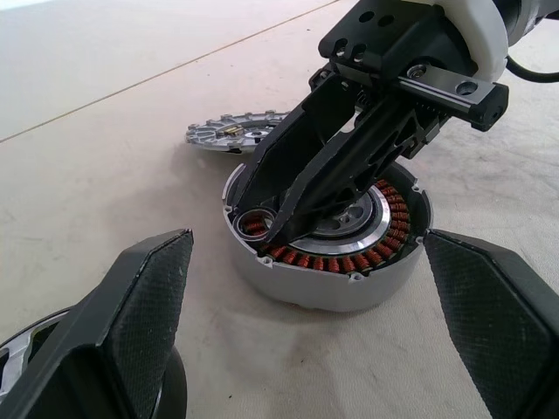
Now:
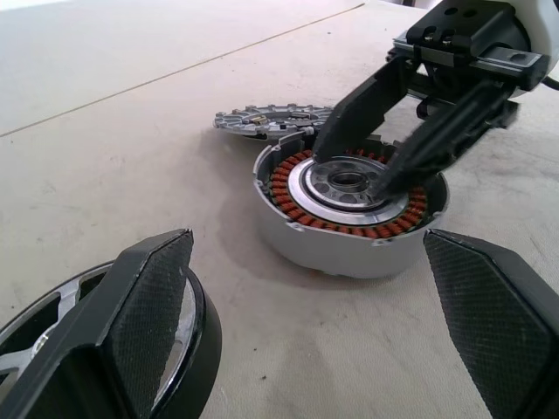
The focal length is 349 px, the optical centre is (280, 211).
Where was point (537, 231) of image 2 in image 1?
[528, 242]
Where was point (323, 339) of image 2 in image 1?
[304, 380]
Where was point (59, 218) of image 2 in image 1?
[20, 252]
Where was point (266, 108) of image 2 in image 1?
[243, 117]
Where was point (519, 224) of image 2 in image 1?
[509, 235]
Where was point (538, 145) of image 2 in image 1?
[526, 144]
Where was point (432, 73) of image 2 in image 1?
moved
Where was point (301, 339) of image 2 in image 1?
[280, 381]
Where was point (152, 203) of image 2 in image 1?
[120, 230]
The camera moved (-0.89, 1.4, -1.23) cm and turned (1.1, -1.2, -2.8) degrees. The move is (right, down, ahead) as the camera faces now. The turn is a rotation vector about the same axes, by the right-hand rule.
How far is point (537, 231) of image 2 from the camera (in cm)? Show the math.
In image 1: (528, 242)
Lens distortion: small
Corrected for the turn = (528, 242) rotated by (-1.1, 1.2, 2.8) degrees = (538, 262)
Shift in y = 262 − 231 = 31 px
Pixels from centre = 262 − 211 = 51 px
Depth = (focal length × move down − pixels from centre × move ahead) ÷ shift = (349 × 1.4 − 51 × (-1.23)) ÷ 31 = (488.6 − (-62.73)) ÷ 31 = 551.33 ÷ 31 = 17.8 cm
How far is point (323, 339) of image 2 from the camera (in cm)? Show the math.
In image 1: (304, 380)
Lens distortion: small
Corrected for the turn = (304, 380) rotated by (-1.1, 1.2, 2.8) degrees = (303, 390)
Shift in y = 390 − 339 = 51 px
Pixels from centre = 390 − 211 = 179 px
Depth = (focal length × move down − pixels from centre × move ahead) ÷ shift = (349 × 1.4 − 179 × (-1.23)) ÷ 51 = (488.6 − (-220.17)) ÷ 51 = 708.77 ÷ 51 = 13.9 cm
